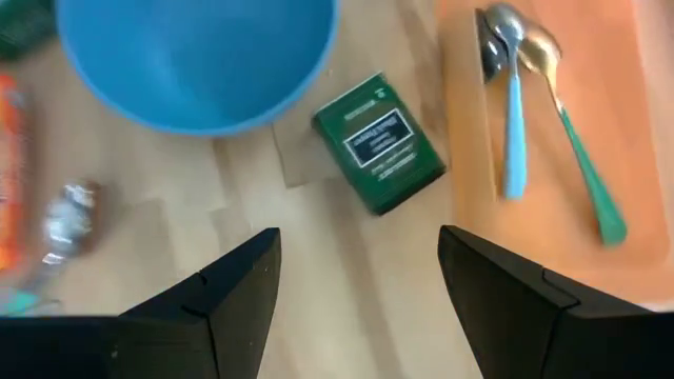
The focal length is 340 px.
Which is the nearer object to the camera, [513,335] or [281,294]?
[513,335]

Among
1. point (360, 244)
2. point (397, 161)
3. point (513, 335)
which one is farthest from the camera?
point (360, 244)

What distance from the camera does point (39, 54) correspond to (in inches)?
9.87

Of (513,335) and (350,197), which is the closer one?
(513,335)

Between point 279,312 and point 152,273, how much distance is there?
0.094 m

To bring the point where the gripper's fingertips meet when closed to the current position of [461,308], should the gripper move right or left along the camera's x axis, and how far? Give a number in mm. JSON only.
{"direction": "right", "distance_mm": 24}

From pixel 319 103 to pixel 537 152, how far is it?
0.173 metres

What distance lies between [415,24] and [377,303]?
21.7 centimetres

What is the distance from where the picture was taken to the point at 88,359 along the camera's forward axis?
0.118 ft

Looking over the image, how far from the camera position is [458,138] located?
26.1cm

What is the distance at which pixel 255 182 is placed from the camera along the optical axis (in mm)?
251

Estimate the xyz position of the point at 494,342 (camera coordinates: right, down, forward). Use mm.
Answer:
(36, 36, 78)

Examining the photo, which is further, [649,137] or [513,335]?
[649,137]

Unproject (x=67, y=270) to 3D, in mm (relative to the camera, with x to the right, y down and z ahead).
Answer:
(-187, 58, 237)

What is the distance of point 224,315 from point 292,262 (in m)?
0.186

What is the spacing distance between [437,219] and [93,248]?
24.8 centimetres

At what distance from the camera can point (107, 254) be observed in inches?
9.44

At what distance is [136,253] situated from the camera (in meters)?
0.241

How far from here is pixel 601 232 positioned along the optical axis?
258mm

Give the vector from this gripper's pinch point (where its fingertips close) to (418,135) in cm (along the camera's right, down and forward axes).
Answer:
(4.6, -5.4, 12.3)

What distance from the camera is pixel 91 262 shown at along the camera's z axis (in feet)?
0.782

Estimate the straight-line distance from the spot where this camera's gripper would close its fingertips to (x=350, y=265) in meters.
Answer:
0.145

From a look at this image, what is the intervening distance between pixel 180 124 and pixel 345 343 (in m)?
0.182

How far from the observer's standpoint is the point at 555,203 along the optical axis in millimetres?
262

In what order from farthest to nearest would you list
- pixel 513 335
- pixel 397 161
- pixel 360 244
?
pixel 360 244
pixel 397 161
pixel 513 335

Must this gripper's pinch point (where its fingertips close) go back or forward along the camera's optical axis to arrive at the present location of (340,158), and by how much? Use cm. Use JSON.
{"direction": "forward", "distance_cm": 12.0}

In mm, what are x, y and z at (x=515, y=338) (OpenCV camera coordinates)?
(37, 31, 71)
